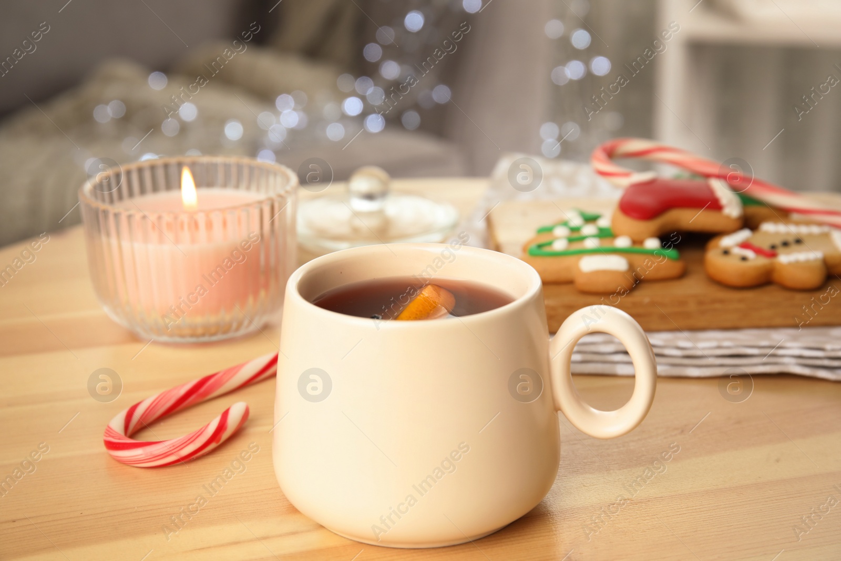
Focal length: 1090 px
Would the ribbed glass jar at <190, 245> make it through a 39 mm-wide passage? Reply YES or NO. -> NO
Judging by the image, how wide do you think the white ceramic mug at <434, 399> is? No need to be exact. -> ~96 mm
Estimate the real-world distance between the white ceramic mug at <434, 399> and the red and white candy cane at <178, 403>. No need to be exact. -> ~138 mm
